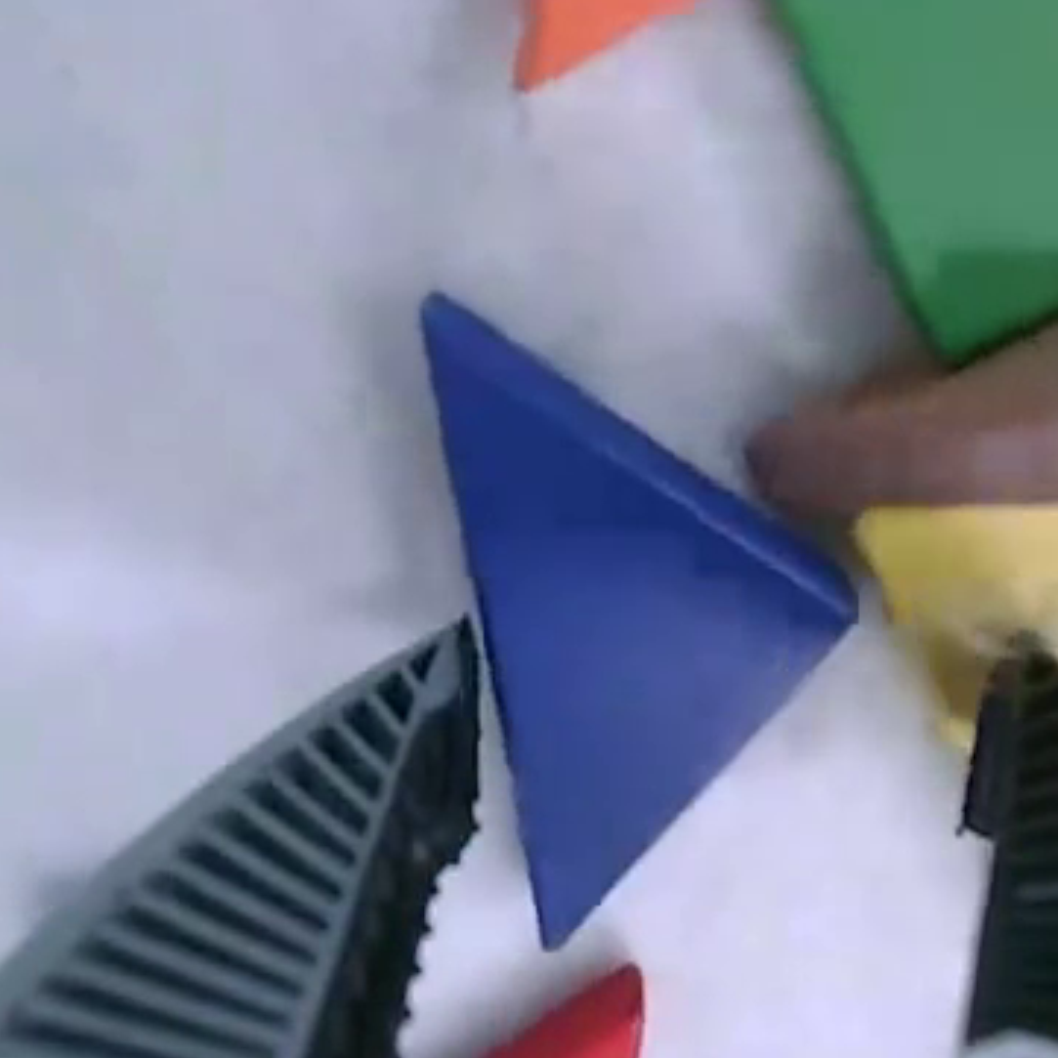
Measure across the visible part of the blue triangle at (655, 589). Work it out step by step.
Real size: about 3.0 cm
Opposite edges: (481, 623), (823, 557)
Size in pixels = sqrt((823 - 481)^2 + (623 - 557)^2) = 348 px
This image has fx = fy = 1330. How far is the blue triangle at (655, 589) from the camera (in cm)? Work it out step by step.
Depth = focal length * real size / size in pixels = 1330 * 3.0 / 348 = 11.5 cm
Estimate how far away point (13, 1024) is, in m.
0.084
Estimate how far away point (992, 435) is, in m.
0.093
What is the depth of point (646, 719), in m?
0.117
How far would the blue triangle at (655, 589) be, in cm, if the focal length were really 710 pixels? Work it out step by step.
Depth = focal length * real size / size in pixels = 710 * 3.0 / 348 = 6.1 cm
